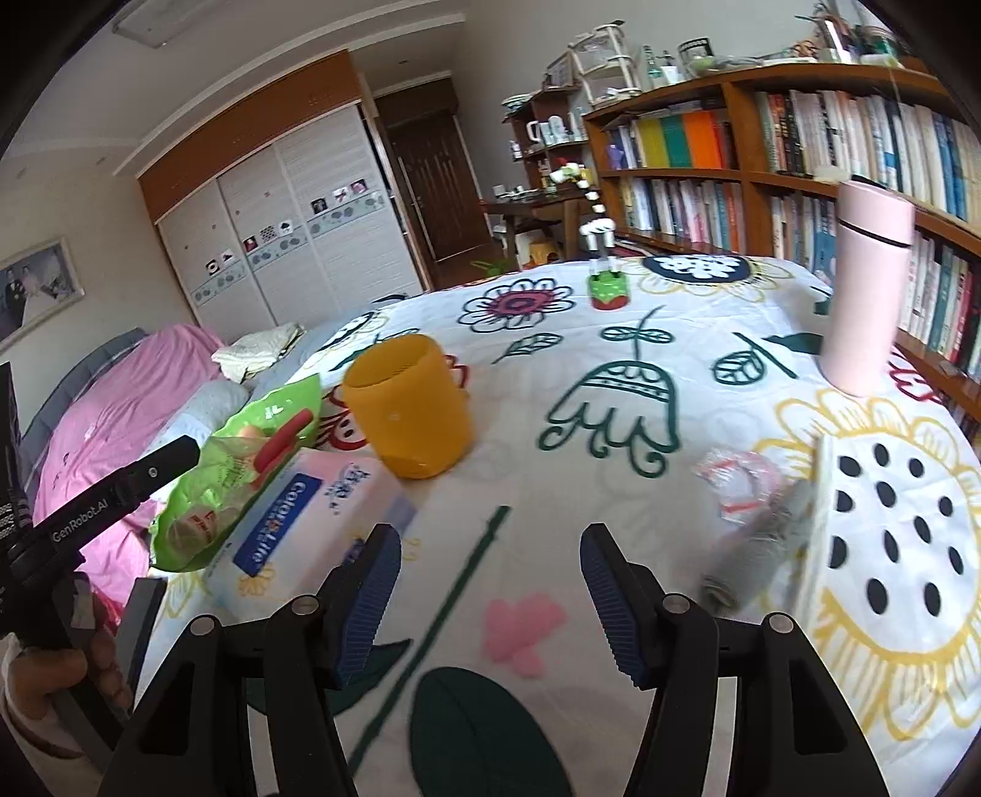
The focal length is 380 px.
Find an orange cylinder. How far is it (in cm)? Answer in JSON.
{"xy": [403, 396], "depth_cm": 21.1}
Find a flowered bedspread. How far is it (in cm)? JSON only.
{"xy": [492, 676], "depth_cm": 14.5}
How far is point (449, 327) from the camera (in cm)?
44.9
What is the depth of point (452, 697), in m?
0.140
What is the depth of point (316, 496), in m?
0.195
